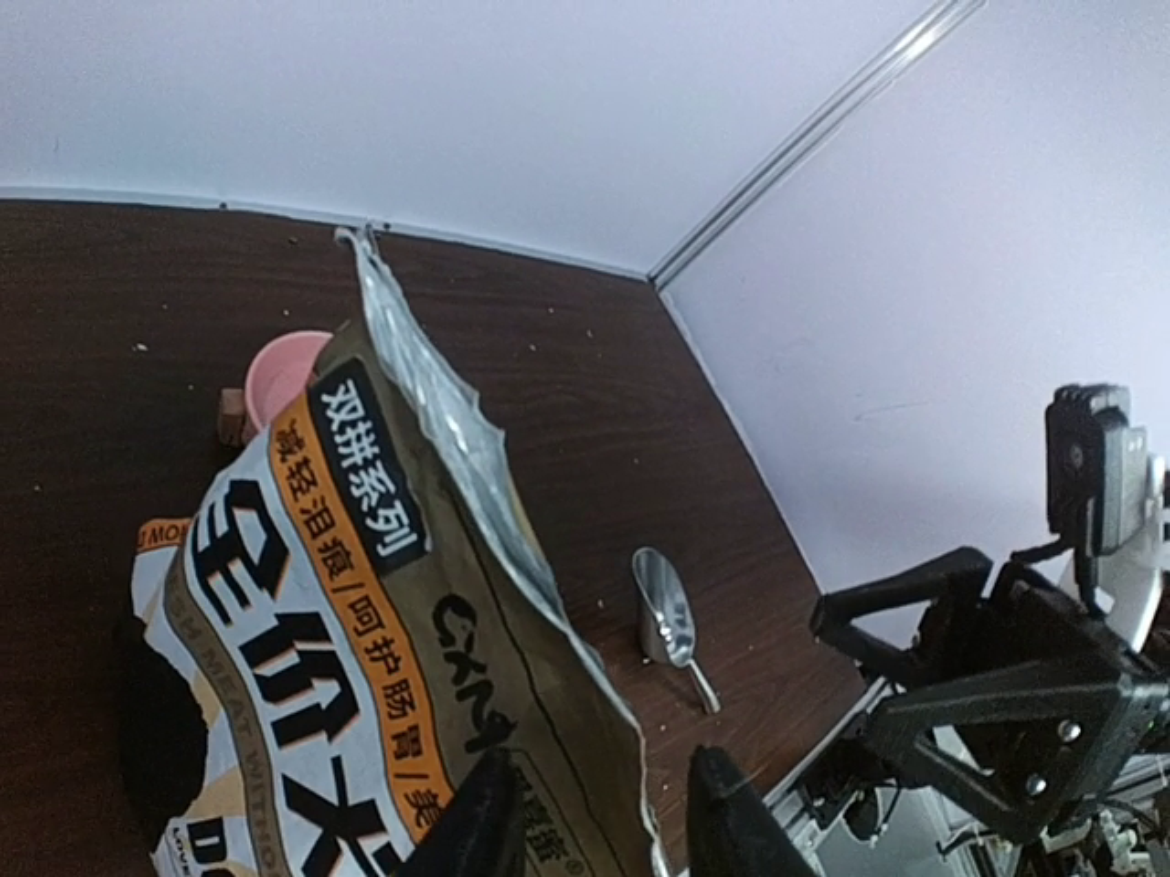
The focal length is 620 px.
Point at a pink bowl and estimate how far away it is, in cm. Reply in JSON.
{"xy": [282, 366], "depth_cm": 42.0}
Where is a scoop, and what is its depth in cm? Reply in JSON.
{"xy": [664, 612], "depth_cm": 51.4}
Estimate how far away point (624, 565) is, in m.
0.59
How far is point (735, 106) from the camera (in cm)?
72.7
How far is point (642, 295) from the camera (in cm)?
93.4
